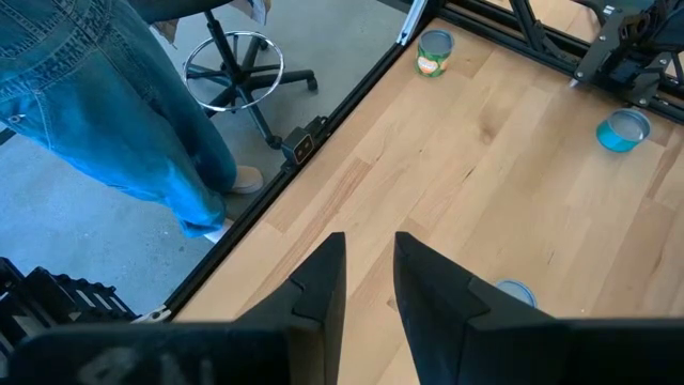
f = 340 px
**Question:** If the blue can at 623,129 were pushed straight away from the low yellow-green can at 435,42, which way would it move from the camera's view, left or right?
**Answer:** Right.

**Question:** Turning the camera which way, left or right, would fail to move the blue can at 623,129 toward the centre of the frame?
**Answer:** Left.

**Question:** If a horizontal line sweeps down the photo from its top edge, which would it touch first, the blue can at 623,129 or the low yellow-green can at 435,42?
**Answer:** The low yellow-green can.

